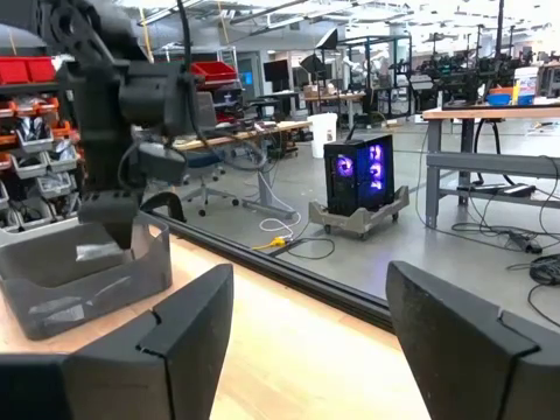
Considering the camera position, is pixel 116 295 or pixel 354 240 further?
pixel 354 240

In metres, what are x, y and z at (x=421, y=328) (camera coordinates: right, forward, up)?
(0.032, 0.086, -0.027)

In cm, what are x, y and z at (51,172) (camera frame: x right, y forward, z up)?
(-153.1, 249.0, 25.5)

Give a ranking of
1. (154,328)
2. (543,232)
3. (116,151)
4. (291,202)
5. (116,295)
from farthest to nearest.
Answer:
(291,202)
(543,232)
(116,295)
(116,151)
(154,328)

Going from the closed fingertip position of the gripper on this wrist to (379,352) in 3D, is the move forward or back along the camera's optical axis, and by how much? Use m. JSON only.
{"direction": "forward", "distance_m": 0.231}

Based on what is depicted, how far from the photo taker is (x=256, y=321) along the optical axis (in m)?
0.401

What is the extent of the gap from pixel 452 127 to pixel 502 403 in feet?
10.387

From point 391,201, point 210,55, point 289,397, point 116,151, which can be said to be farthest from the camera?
point 210,55

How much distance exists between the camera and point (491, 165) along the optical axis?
190.8 cm

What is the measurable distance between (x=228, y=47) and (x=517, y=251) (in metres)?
3.828

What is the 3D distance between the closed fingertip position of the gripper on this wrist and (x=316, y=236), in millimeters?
2560

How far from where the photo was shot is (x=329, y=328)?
38.0 centimetres

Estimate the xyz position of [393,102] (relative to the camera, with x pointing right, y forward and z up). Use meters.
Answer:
(1.391, 4.678, 1.323)

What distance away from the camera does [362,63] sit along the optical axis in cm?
462.0

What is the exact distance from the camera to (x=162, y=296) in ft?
1.592

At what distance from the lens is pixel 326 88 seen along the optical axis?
454.3 centimetres

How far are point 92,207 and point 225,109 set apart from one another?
333.9 centimetres

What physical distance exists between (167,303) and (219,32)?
5123 millimetres

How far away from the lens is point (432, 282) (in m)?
0.088

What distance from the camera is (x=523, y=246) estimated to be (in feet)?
7.263

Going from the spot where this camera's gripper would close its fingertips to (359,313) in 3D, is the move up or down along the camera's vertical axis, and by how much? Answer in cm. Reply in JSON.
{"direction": "down", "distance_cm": 9.1}

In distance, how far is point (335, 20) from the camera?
15.271 ft

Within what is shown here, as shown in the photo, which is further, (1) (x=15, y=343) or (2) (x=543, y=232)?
(2) (x=543, y=232)

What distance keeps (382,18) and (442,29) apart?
702 millimetres

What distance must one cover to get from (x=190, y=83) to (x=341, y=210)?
240.5cm

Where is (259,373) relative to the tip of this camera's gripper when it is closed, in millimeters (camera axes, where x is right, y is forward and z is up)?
(-26, 218, -123)

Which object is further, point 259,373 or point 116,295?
point 116,295
